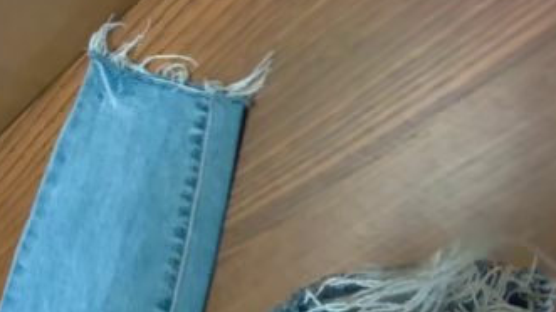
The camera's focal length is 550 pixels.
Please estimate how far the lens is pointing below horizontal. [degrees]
about 68 deg

